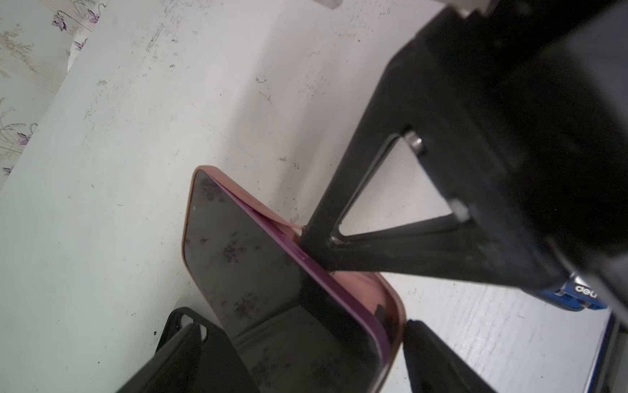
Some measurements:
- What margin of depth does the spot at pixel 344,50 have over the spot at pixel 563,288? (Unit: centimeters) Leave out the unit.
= 11.3
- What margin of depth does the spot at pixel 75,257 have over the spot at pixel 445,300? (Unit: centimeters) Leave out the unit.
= 10.3
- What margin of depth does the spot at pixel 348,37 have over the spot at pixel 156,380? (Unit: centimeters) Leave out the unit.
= 20.7
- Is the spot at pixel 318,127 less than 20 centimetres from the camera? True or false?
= False.
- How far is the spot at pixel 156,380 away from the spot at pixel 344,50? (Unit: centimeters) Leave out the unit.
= 29.4
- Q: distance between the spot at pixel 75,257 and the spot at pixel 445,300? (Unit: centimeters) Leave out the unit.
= 42.3
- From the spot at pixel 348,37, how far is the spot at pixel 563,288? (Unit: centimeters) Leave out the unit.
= 27.3
